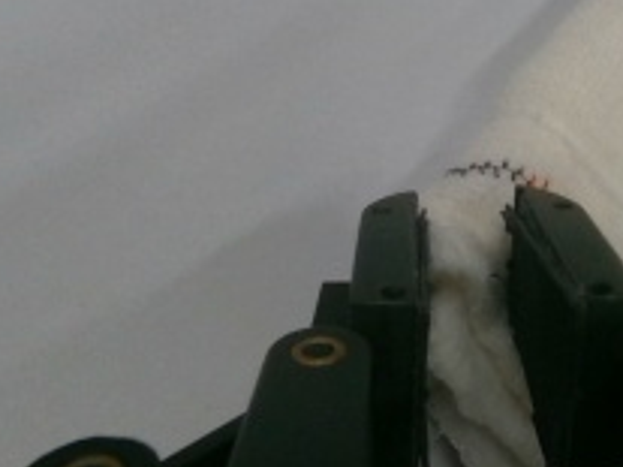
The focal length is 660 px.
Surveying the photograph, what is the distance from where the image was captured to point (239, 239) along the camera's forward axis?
0.120 m

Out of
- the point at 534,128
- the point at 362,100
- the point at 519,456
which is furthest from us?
the point at 362,100

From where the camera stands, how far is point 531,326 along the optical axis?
0.079m

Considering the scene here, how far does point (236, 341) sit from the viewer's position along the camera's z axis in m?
0.113

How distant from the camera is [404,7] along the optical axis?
0.464 feet

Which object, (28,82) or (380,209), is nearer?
(380,209)

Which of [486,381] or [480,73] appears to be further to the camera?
[480,73]

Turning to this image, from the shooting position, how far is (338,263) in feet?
0.387

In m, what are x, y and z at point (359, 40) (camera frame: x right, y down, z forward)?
(0.011, -0.041, 0.138)

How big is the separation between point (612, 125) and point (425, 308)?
0.197ft

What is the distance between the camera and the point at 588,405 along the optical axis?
0.068 metres

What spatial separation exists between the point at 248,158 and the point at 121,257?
0.029m

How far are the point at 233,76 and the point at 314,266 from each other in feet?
0.144

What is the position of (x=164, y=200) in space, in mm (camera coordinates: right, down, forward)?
(-26, -6, 123)

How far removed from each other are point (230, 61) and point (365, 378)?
0.090m

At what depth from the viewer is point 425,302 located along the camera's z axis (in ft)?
0.255

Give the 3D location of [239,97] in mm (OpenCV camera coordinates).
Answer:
(-14, -27, 132)

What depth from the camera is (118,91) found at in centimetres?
13.3

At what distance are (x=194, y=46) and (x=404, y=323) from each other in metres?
0.089

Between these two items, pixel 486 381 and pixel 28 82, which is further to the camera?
pixel 28 82

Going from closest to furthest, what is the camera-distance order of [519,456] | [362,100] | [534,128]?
1. [519,456]
2. [534,128]
3. [362,100]

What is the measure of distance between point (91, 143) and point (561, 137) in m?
0.086

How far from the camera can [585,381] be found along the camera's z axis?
0.067m
